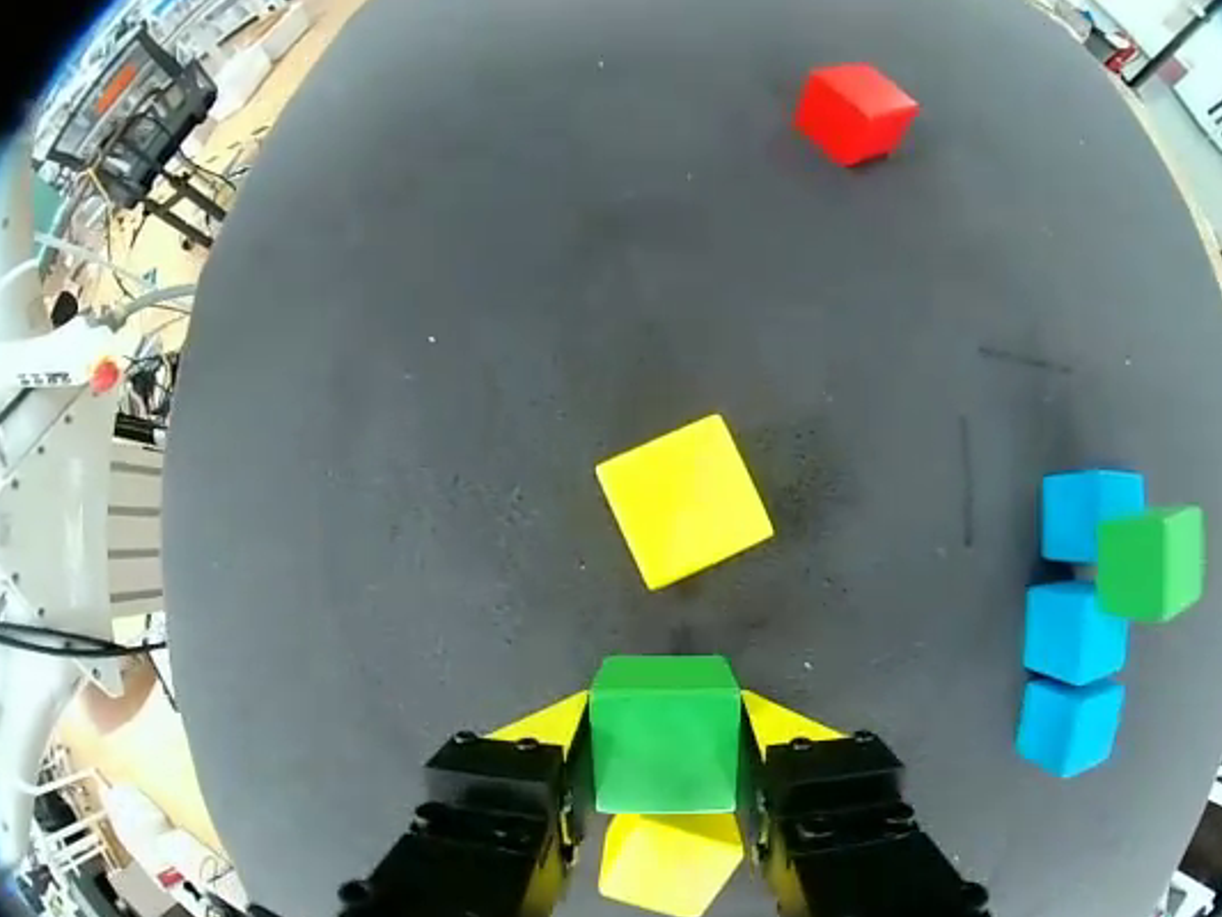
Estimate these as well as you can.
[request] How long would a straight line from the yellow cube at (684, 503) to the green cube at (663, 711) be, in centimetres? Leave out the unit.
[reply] 4.3
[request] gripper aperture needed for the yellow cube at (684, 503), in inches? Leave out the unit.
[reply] 1.1
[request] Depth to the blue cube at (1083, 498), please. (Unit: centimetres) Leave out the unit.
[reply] 11.8
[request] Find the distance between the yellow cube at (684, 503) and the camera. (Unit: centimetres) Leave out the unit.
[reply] 10.1
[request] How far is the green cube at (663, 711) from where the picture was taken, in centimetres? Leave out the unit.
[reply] 9.2
